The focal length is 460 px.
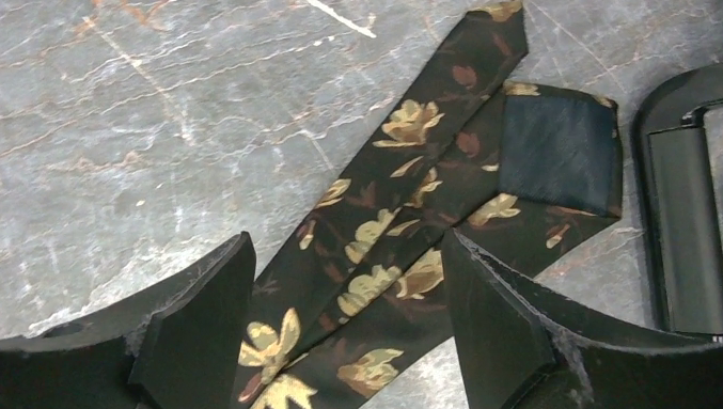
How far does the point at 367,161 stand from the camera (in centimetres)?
21.1

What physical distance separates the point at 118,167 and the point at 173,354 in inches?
6.47

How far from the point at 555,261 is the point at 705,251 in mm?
59

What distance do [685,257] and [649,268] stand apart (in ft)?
0.07

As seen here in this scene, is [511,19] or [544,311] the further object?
[511,19]

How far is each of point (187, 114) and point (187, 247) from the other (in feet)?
0.21

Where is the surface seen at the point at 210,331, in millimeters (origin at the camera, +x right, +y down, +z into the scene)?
(-34, 29, 105)

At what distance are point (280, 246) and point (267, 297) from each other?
1.06 inches

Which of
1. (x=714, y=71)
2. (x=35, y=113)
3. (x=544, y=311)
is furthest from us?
(x=35, y=113)

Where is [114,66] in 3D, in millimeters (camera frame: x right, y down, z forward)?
(-121, -68, 221)

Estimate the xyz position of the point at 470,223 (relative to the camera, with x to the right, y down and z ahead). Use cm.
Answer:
(5.0, 0.9, 21.4)

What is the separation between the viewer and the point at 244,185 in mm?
219

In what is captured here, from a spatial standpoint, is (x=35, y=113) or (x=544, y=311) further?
(x=35, y=113)

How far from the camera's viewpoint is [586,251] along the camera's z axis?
0.22 meters

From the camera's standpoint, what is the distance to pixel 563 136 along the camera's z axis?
0.21 m

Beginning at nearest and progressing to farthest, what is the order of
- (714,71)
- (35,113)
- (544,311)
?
(544,311) < (714,71) < (35,113)

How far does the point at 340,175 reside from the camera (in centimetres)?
21.0

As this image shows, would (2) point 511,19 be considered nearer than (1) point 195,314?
No

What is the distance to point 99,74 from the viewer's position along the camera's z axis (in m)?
0.22

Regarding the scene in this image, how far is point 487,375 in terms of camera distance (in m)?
0.10

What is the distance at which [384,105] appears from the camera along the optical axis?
0.22m

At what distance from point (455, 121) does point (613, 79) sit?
0.08 metres

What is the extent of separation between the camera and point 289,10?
224mm
